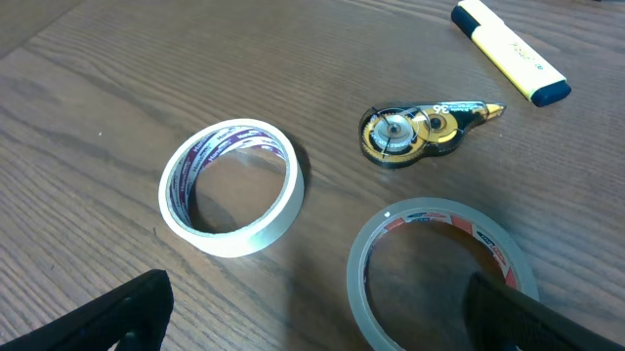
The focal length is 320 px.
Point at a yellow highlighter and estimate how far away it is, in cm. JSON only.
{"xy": [532, 74], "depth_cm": 21.8}
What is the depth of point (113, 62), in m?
0.32
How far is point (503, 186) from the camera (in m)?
0.19
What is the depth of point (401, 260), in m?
0.18
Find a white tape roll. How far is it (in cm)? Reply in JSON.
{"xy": [232, 135], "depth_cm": 22.7}
